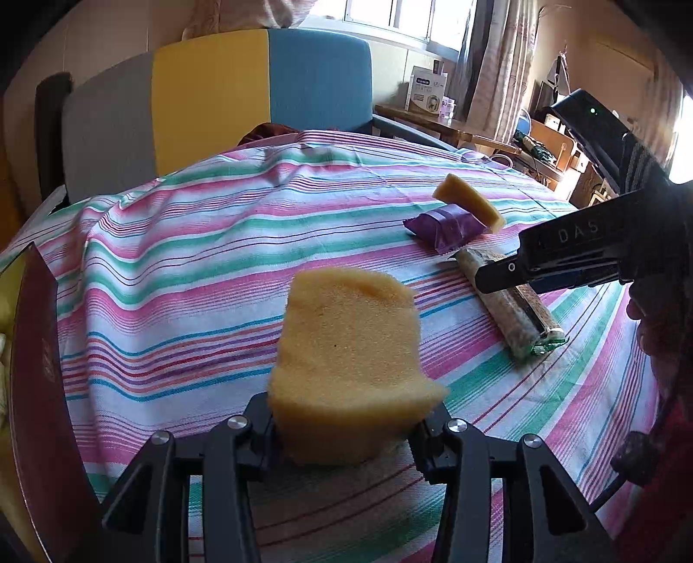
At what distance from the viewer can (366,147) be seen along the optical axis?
0.38 metres

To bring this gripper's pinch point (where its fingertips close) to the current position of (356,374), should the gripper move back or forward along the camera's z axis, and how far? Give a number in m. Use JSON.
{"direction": "back", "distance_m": 0.047}

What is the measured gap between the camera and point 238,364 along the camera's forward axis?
125mm

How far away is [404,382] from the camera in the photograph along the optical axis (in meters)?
0.08

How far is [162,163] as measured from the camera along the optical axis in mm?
593

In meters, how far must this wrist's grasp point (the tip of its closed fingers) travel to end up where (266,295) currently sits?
0.07

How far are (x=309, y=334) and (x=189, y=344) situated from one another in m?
0.08

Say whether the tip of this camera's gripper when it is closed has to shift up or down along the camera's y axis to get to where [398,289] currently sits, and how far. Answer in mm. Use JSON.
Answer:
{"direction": "up", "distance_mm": 40}

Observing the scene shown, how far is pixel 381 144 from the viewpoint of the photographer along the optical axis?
0.40m

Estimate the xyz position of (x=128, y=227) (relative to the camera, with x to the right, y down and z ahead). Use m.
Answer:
(-0.231, -0.081, 0.206)

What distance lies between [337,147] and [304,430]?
1.175 feet

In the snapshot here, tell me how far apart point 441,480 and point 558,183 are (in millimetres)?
2243

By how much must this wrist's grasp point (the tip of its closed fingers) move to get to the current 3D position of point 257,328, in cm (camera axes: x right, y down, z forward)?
(-4.8, -2.0, 1.2)

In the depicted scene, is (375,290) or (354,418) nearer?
(354,418)

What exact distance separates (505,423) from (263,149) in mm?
406

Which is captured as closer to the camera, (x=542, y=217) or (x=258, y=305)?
(x=258, y=305)

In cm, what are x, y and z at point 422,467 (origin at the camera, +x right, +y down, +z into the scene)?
(2.5, 5.2, 7.0)

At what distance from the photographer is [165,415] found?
98 millimetres

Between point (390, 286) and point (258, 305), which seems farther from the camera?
point (258, 305)

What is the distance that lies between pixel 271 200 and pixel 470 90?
1.58 m

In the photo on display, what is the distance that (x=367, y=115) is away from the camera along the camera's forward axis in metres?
0.79

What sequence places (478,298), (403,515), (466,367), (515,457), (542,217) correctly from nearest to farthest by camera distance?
(515,457), (403,515), (466,367), (478,298), (542,217)

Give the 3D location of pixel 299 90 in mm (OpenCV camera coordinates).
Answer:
(-143, -680, 642)

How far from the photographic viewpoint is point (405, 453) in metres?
0.10

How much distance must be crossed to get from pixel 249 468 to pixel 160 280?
0.503 ft

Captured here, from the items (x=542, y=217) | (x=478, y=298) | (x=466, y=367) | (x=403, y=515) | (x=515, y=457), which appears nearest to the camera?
(x=515, y=457)

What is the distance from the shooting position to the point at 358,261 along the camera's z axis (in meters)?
0.20
